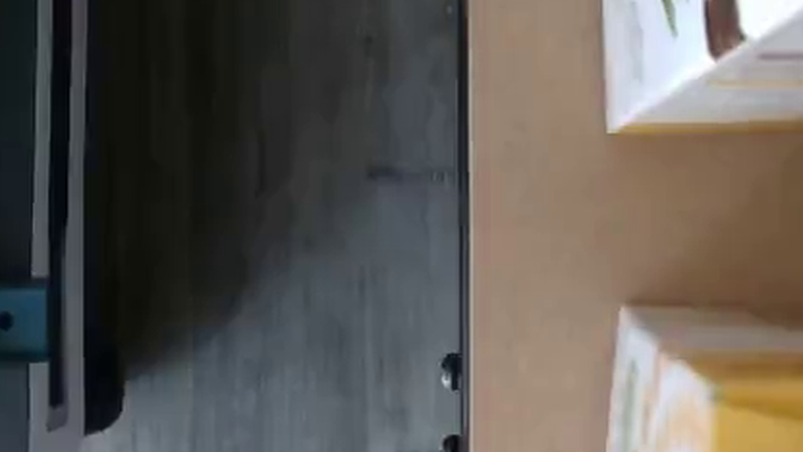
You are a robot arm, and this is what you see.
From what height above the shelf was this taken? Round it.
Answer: roughly 0.25 meters
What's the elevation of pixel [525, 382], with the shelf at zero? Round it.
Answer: roughly 0.00 meters
